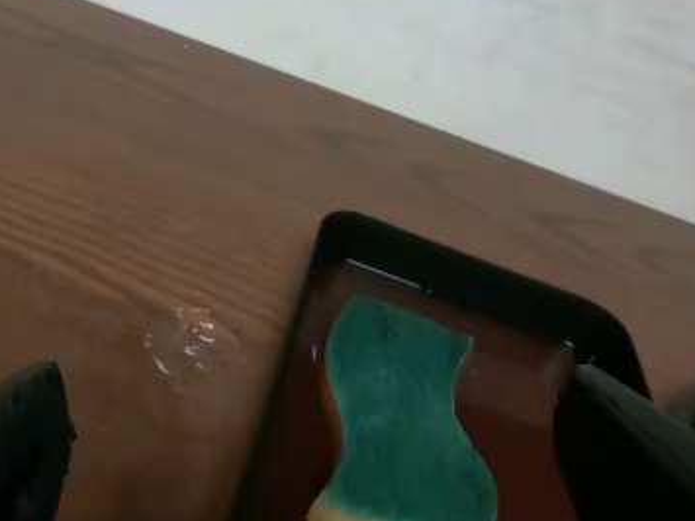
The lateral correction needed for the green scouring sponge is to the right.
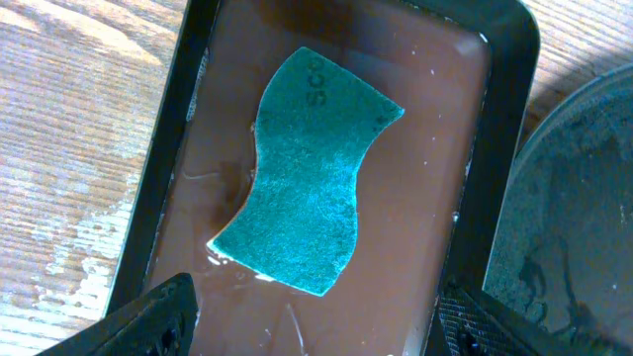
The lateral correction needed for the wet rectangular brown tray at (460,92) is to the right.
